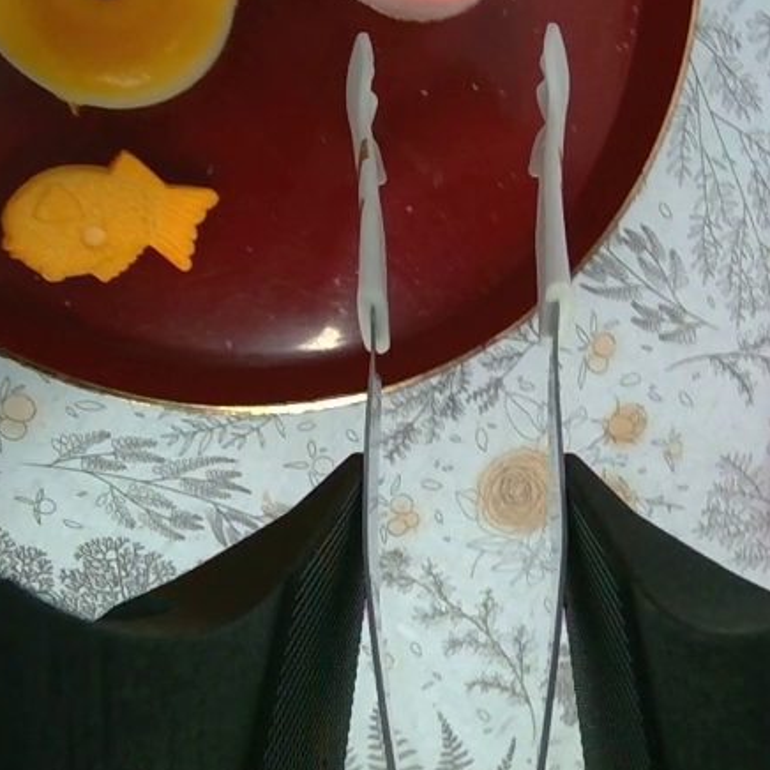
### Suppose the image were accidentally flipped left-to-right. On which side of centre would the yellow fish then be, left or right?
right

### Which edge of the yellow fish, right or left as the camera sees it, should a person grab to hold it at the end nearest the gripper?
right

